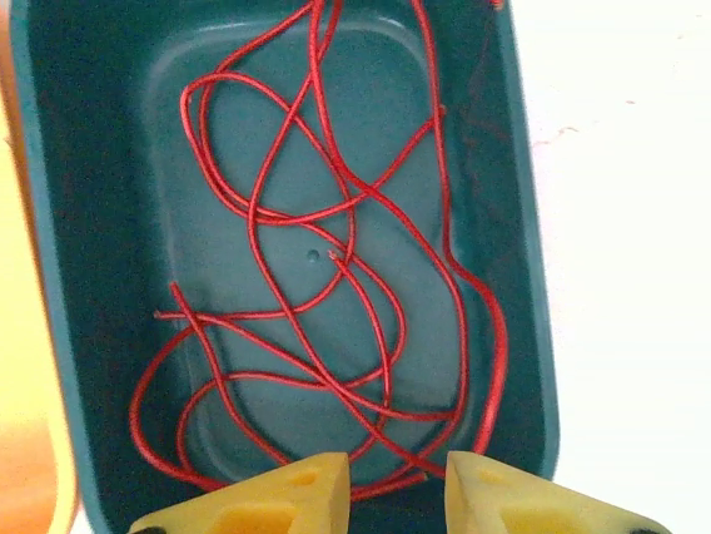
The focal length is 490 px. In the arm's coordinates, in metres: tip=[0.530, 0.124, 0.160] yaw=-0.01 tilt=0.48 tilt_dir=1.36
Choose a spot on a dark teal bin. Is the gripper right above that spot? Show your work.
Dark teal bin: pixel (132, 222)
Where the gripper would land: (367, 373)
Offset right in the picture ≈ -0.101 m
Offset up in the picture ≈ 0.066 m
Picture right, in the arm's axes = (cos(yaw), sin(yaw)) = (cos(-0.01), sin(-0.01)) = (1.000, -0.010)
Picture up, in the arm's axes = (-sin(yaw), cos(yaw)) = (0.010, 1.000)
Move = offset right * picture right + offset up * picture up = -0.101 * (1.000, -0.010) + 0.066 * (0.010, 1.000) = (-0.100, 0.067) m
Target = tip + move = (0.530, 0.124) + (-0.100, 0.067) = (0.430, 0.191) m
Distance to move = sqrt((-0.100)^2 + 0.067^2) = 0.120 m
Lined up (within 0.02 m)? 0.120 >= 0.02, so no
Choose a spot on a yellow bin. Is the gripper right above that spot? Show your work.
Yellow bin: pixel (34, 466)
Where the gripper would land: (367, 373)
Offset right in the picture ≈ -0.150 m
Offset up in the picture ≈ -0.041 m
Picture right, in the arm's axes = (cos(yaw), sin(yaw)) = (cos(-0.01), sin(-0.01)) = (1.000, -0.010)
Picture up, in the arm's axes = (-sin(yaw), cos(yaw)) = (0.010, 1.000)
Move = offset right * picture right + offset up * picture up = -0.150 * (1.000, -0.010) + (-0.041) * (0.010, 1.000) = (-0.150, -0.040) m
Target = tip + move = (0.530, 0.124) + (-0.150, -0.040) = (0.380, 0.084) m
Distance to move = sqrt((-0.150)^2 + (-0.040)^2) = 0.155 m
Lined up (within 0.02 m)? 0.155 >= 0.02, so no
